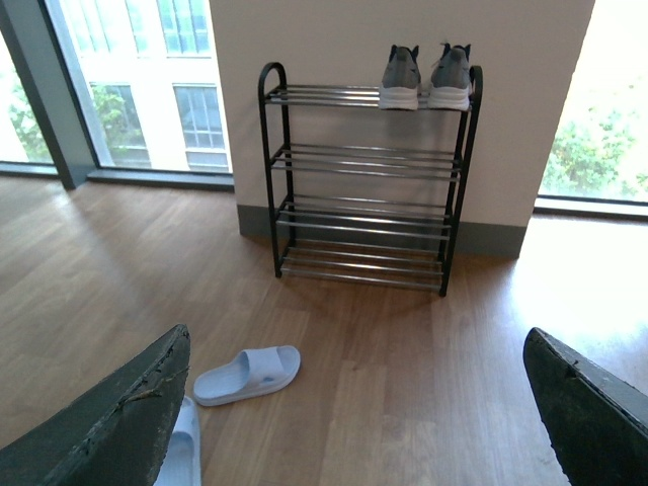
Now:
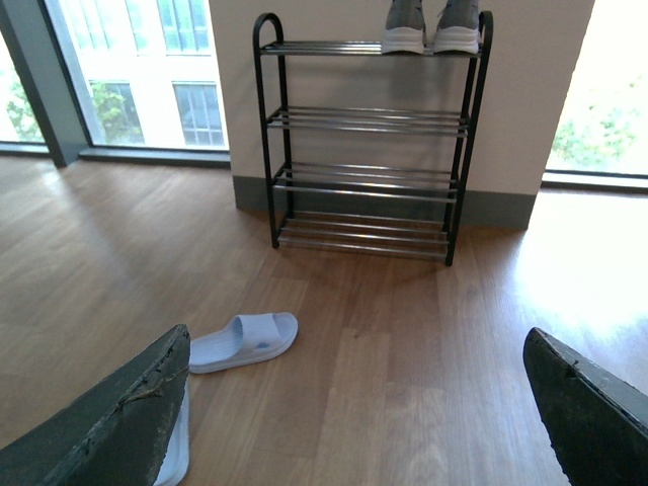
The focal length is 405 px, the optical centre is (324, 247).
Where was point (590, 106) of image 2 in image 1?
[590, 108]
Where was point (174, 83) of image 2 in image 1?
[175, 85]
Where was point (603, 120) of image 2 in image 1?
[603, 123]
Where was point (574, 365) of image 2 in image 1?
on the gripper
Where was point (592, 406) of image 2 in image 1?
on the gripper
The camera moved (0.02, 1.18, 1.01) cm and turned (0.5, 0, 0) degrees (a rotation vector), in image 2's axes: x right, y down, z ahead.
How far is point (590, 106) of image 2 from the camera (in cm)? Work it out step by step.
In image 1: (590, 108)
Lens distortion: small
Corrected for the turn = (590, 108) rotated by (-0.5, 0, 0) degrees = (589, 112)
Shift in y = 112 − 106 = 6 px, too small to triangulate
Estimated depth ≈ 127.2 cm
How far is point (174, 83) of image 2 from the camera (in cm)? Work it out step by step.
In image 1: (175, 85)
Lens distortion: small
Corrected for the turn = (175, 85) rotated by (-0.5, 0, 0) degrees = (176, 89)
Shift in y = 89 − 83 = 6 px, too small to triangulate
Estimated depth ≈ 151.3 cm
